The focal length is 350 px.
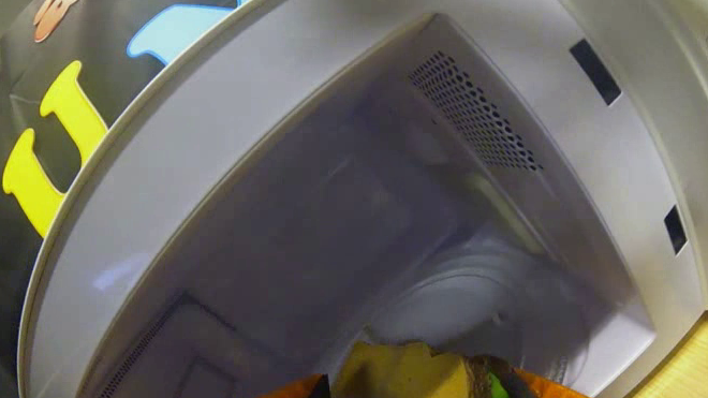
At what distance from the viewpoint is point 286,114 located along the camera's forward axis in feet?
0.278

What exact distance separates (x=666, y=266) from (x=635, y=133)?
0.069 meters

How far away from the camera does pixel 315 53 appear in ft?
0.268

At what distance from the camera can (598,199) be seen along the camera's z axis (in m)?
0.096

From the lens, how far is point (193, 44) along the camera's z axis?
0.253 feet

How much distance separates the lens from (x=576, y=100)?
0.089m

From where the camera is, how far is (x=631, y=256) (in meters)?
0.100

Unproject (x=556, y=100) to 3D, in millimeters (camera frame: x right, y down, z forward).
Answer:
(58, -36, 88)

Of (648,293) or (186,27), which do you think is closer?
(648,293)

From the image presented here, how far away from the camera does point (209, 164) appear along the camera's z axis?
0.279 feet

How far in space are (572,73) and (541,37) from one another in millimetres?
16

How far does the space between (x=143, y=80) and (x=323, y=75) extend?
0.574 m

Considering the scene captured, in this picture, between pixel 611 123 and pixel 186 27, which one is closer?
pixel 611 123

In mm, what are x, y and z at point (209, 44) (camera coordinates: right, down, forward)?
(-39, -47, 78)

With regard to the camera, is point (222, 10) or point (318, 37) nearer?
point (318, 37)

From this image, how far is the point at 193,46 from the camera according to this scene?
77mm

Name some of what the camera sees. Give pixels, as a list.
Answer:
- open white microwave [642,56]

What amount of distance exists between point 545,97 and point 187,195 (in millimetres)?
104
